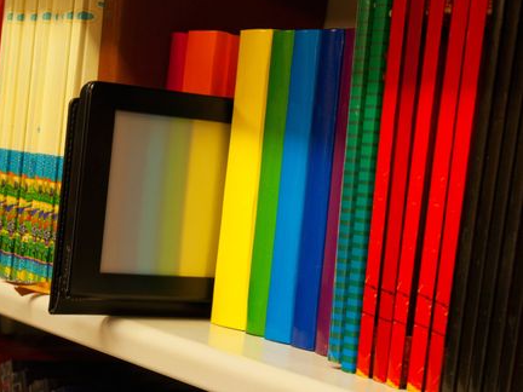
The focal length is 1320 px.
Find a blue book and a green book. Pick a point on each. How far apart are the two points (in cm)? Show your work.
Blue book: at (316, 191), depth ≈ 76.8 cm
Green book: at (270, 180), depth ≈ 78.8 cm
Difference in the image plane ≈ 2.7 cm
Depth difference = 78.8 − 76.8 = 2.0 cm
Total distance = √(difference in the image plane² + depth difference²) = √(2.7² + 2.0²) = 3.4 cm
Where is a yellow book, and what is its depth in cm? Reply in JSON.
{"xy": [241, 180], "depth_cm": 80.2}
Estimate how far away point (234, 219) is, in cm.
80.3
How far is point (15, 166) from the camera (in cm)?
89.9
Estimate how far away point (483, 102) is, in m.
0.67
